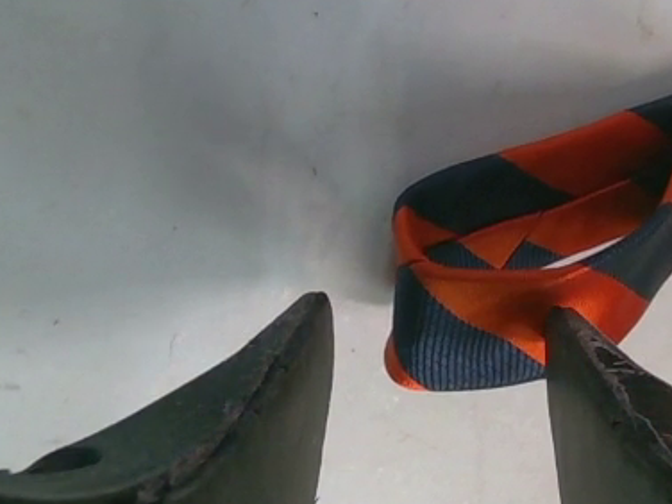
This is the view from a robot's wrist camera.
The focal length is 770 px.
[request] Say the depth of pixel (x=115, y=201). [cm] Digits only.
[reply] 14.5
[request] What depth would a depth sensor at the camera report for pixel (x=202, y=286)? [cm] Digits only.
[reply] 15.7
[request] Give the depth of pixel (x=286, y=190) relative to the camera. [cm] Digits only.
[reply] 15.4
[request] Pixel (x=656, y=106) — depth? [cm] Digits only.
[reply] 16.9
[request] closest to cam between pixel (x=590, y=113) and pixel (x=138, y=117)?
[reply] pixel (x=138, y=117)
[request] How far is pixel (x=449, y=92) from me, looking through this camera? [cm] Digits only.
[reply] 15.7
